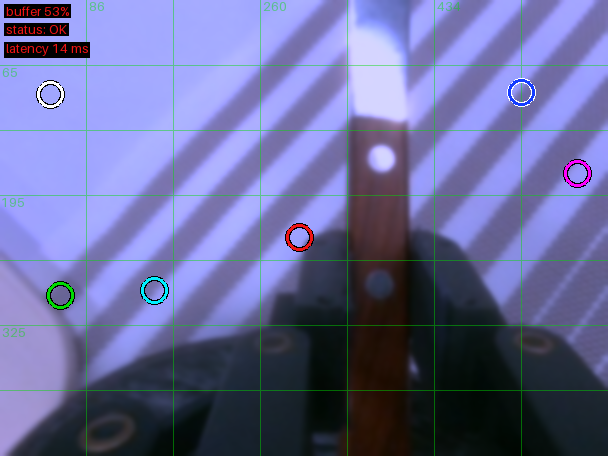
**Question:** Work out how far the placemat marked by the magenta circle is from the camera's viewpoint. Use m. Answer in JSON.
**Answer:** {"estimate_m": 0.170}

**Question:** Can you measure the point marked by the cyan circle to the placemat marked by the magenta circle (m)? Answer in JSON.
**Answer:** {"estimate_m": 0.168}

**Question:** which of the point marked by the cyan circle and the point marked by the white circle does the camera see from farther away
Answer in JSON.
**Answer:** {"estimate": "point marked by the white circle"}

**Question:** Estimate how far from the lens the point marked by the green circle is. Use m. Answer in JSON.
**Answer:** {"estimate_m": 0.188}

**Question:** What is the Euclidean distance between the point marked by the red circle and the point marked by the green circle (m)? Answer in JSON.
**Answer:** {"estimate_m": 0.097}

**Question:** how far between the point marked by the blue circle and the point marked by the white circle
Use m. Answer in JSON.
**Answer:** {"estimate_m": 0.204}

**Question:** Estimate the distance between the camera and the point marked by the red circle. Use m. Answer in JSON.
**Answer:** {"estimate_m": 0.180}

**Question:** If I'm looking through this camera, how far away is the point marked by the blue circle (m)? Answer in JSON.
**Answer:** {"estimate_m": 0.182}

